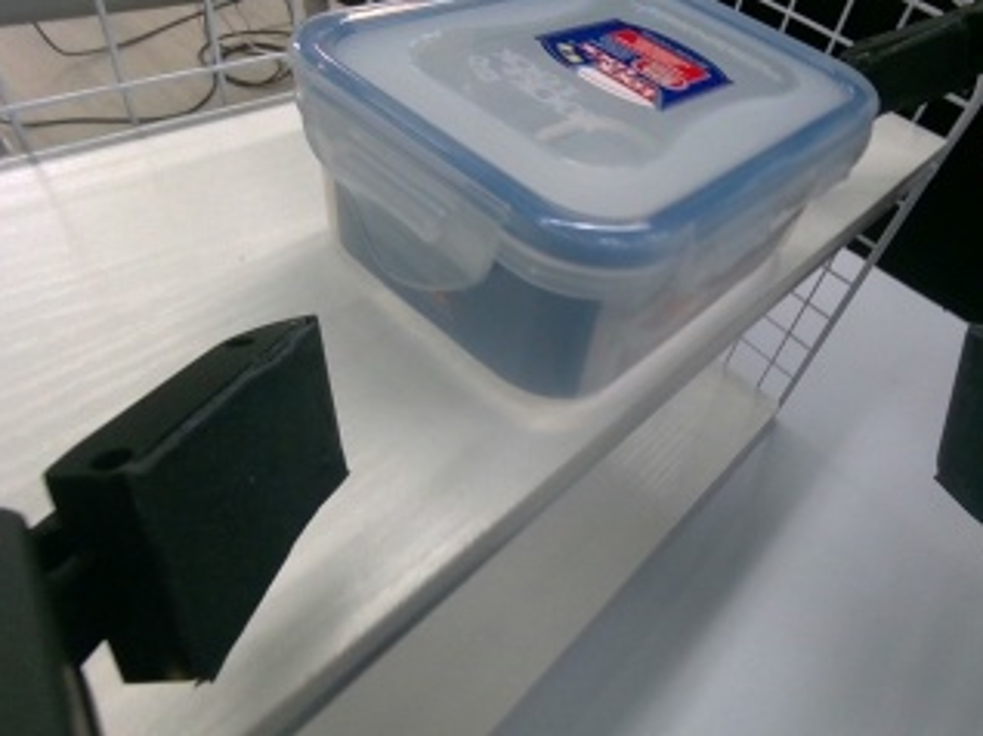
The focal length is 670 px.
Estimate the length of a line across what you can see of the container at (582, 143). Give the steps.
Real size ≈ 11.1 cm
Edge pixels: (332, 194), (817, 194)
Size in the image = 817 − 332 = 485 px
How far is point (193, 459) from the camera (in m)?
0.063
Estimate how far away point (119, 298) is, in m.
0.141
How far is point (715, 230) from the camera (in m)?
0.122
